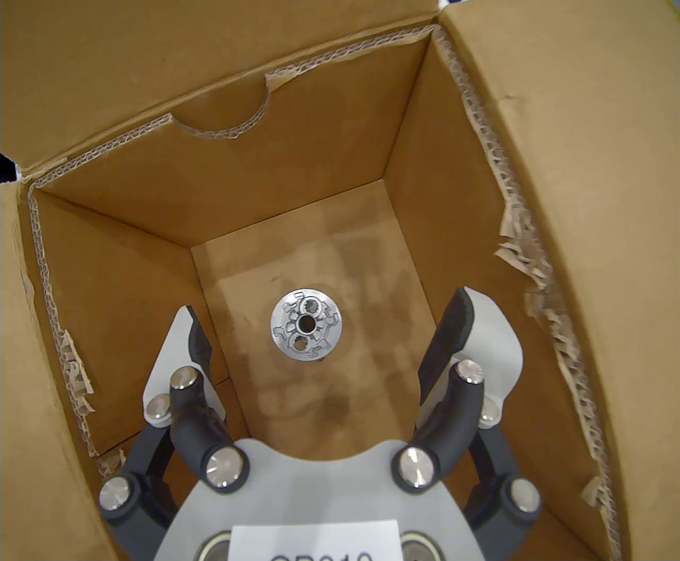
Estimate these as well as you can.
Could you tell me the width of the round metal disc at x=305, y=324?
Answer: Approximately 5.8 centimetres.
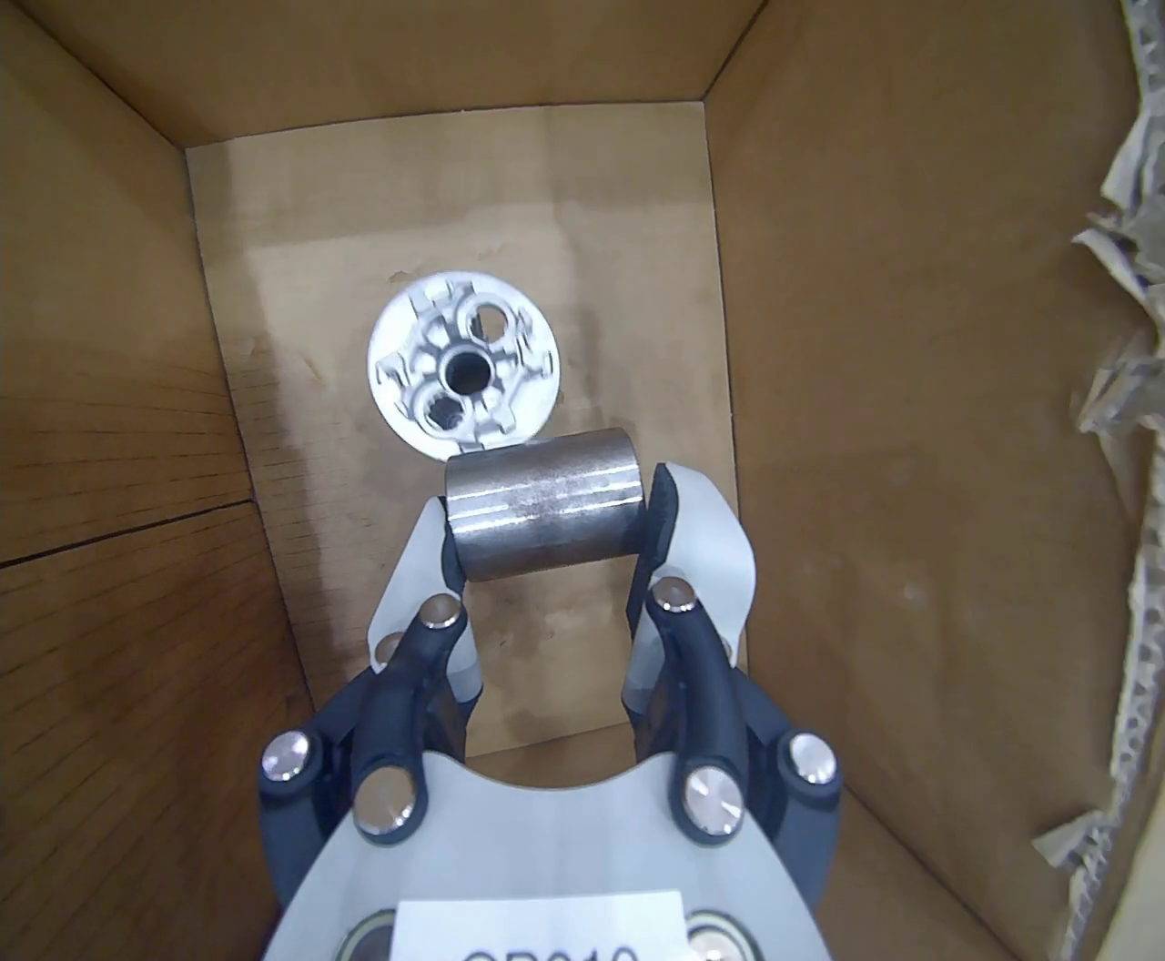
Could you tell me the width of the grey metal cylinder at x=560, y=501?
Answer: Approximately 3.3 centimetres.
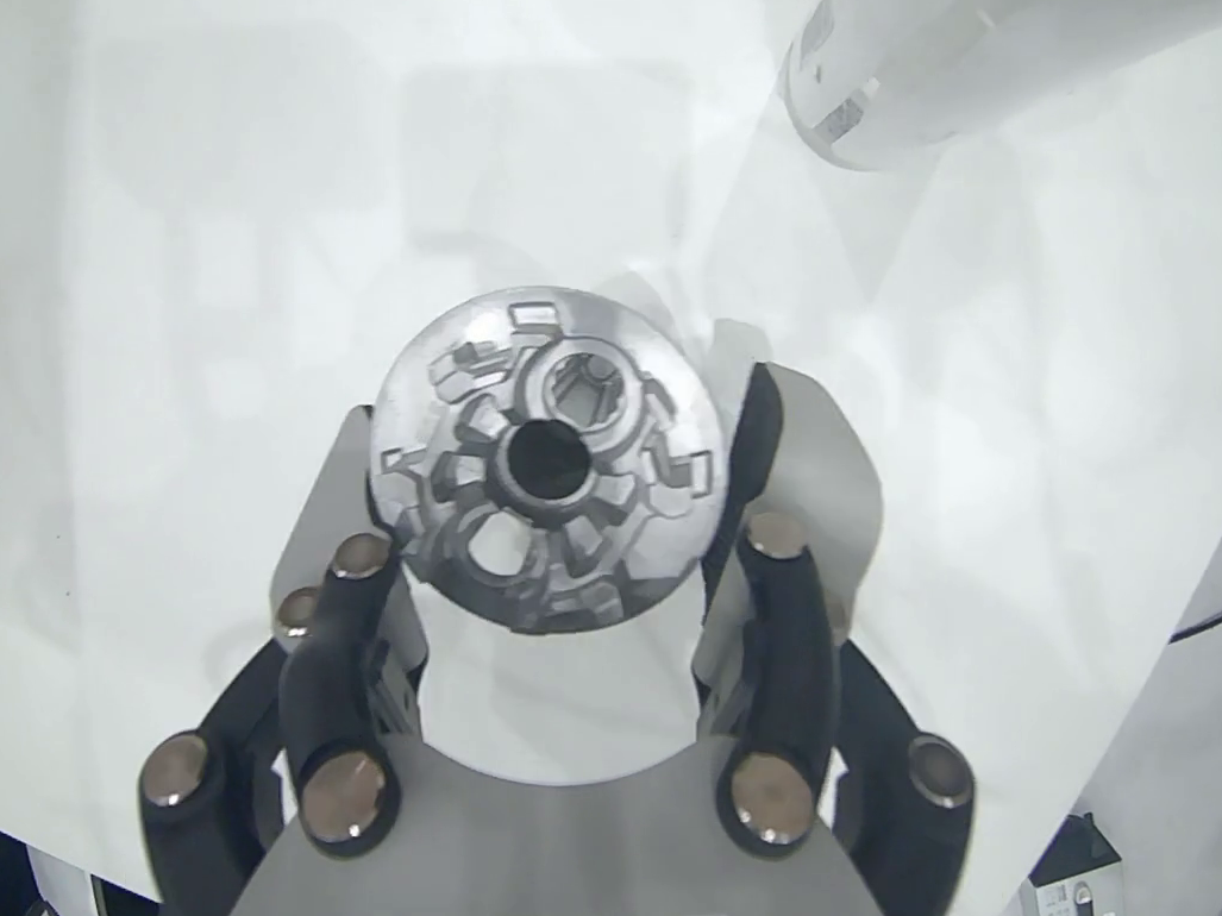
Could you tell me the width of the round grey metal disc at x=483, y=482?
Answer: Approximately 5.7 centimetres.
